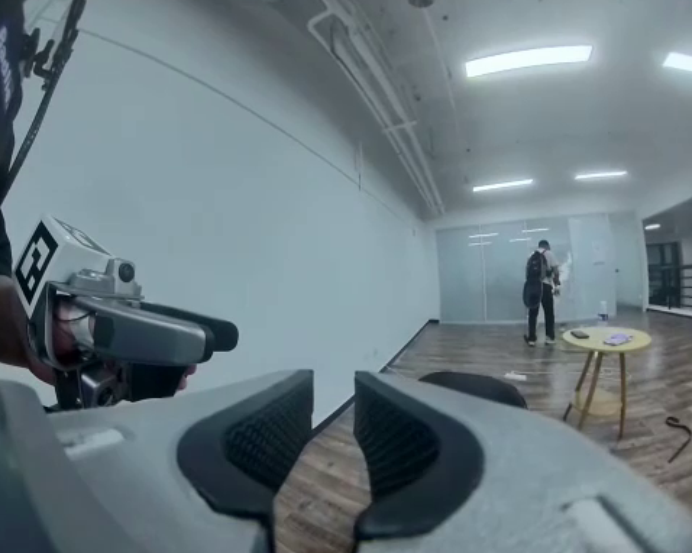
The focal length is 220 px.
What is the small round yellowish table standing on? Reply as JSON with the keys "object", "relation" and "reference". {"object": "round yellowish table", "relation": "on", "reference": "wood-look floor"}
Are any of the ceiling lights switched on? Yes, they're on.
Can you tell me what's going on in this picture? Seen past a gripper's two dark jaws, a large room with white walls and a wood-look floor has a small round table on the right and a person standing near the glass partition at the back, while another gripper-like device is held up on the left.
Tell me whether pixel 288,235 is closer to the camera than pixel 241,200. nope
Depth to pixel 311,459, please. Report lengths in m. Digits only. 1.13
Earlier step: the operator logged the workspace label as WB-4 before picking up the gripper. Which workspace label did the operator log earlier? WB-4
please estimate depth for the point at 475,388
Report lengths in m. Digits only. 0.64
